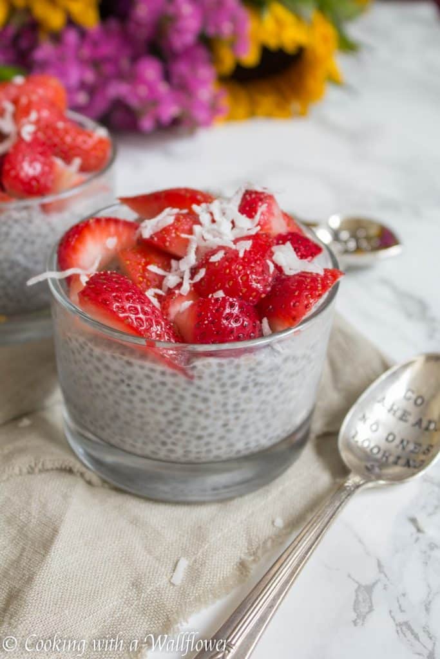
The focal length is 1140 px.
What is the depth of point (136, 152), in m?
0.577
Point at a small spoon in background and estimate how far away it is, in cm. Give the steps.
Location: (357, 240)
Edges: (294, 216), (401, 250)
Apparent size = √((401 - 294)² + (250 - 216)²) = 112 px
Actual size ≈ 4.8 cm
Distance = focal length · actual size / apparent size = 1140 · 4.8 / 112 = 48.9 cm
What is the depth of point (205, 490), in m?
0.350
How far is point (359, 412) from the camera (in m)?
0.375
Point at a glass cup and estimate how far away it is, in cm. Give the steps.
Location: (189, 403)
Edges: (64, 397), (312, 405)
Apparent size = √((312 - 64)² + (405 - 397)²) = 248 px
Actual size ≈ 7.3 cm
Distance = focal length · actual size / apparent size = 1140 · 7.3 / 248 = 33.6 cm
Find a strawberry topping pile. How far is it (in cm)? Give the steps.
Location: (194, 267)
Edges: (60, 265), (341, 273)
Apparent size = √((341 - 60)² + (273 - 265)²) = 281 px
Actual size ≈ 8.4 cm
Distance = focal length · actual size / apparent size = 1140 · 8.4 / 281 = 34.1 cm
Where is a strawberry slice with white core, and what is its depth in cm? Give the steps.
Location: (131, 314)
Edges: (88, 280), (190, 375)
Apparent size = √((190 - 88)² + (375 - 280)²) = 139 px
Actual size ≈ 4.0 cm
Distance = focal length · actual size / apparent size = 1140 · 4.0 / 139 = 32.8 cm
